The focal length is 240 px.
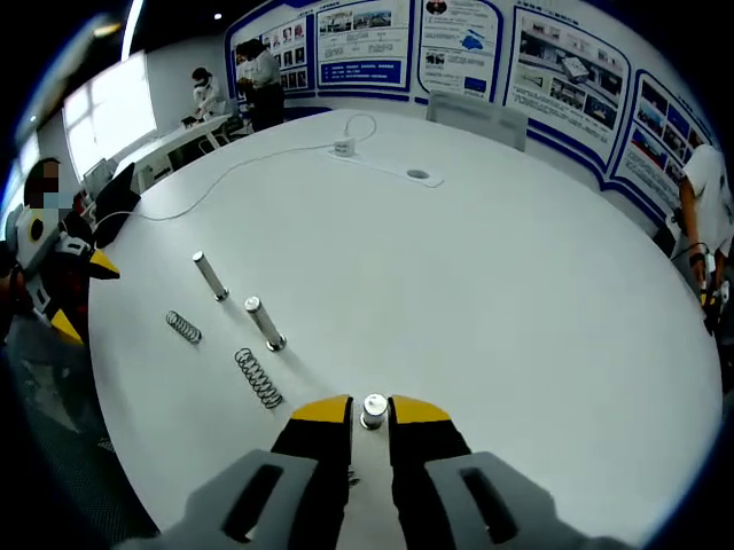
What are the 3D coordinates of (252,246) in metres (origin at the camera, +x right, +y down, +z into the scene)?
(-0.143, -0.044, 0.266)

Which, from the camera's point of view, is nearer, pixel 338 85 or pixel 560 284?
pixel 560 284

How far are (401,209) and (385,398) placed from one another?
0.25 m

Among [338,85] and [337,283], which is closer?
[337,283]

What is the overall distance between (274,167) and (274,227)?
22.7cm

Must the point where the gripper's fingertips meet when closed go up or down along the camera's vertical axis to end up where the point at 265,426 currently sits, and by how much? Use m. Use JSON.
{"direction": "down", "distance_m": 0.043}

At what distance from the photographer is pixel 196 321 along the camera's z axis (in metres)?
0.20

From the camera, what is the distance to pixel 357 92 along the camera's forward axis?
193.0 cm

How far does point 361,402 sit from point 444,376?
0.07 m

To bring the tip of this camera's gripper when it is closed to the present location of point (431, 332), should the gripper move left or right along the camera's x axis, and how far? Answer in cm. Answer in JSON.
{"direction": "right", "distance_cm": 4.7}

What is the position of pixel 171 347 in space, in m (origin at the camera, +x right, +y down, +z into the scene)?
(-0.197, 0.064, 0.172)

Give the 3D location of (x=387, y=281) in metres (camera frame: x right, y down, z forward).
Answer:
(0.015, -0.002, 0.235)

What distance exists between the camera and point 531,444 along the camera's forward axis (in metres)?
0.13

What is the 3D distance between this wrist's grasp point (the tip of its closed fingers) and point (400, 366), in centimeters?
5.7

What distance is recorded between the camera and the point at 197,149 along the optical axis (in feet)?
5.47

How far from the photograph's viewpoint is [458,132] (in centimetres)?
71.6

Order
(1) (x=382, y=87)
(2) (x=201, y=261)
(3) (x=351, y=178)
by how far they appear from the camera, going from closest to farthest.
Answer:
1. (2) (x=201, y=261)
2. (3) (x=351, y=178)
3. (1) (x=382, y=87)

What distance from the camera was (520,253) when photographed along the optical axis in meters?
0.27

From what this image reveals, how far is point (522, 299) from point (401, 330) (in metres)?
0.14

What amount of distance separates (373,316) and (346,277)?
5.2 cm

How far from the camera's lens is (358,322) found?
20.4 centimetres

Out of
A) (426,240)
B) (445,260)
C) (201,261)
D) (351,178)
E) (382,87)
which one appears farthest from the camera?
(382,87)

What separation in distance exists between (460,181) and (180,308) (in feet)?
1.56

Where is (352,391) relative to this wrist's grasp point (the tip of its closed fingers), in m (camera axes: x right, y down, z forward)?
(-0.018, 0.018, 0.039)

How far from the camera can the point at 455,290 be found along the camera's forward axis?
0.23m

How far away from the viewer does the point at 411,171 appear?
0.41 meters

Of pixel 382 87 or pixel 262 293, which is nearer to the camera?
pixel 262 293
